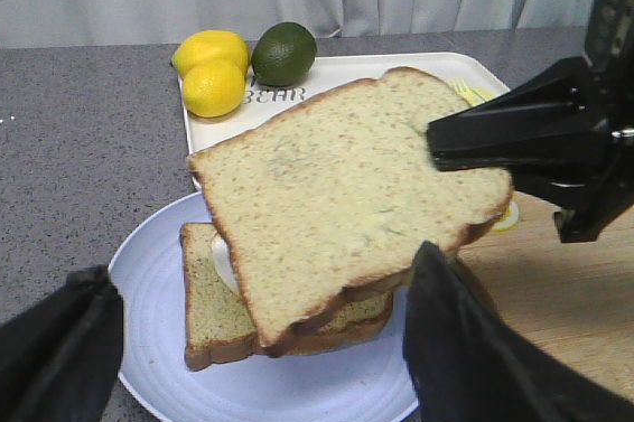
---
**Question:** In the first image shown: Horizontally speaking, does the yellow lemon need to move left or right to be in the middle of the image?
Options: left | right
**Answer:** right

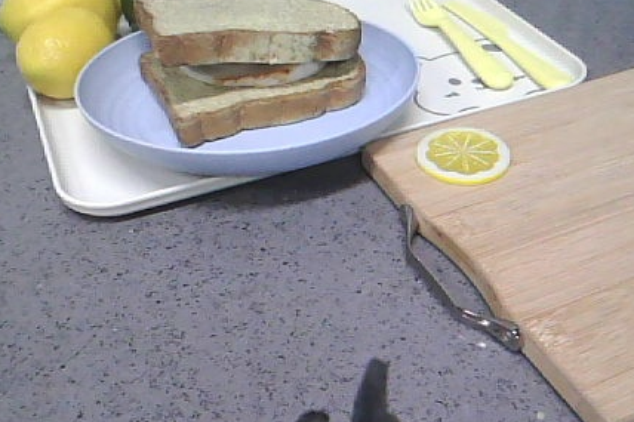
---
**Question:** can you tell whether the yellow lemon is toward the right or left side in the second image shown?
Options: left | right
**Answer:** left

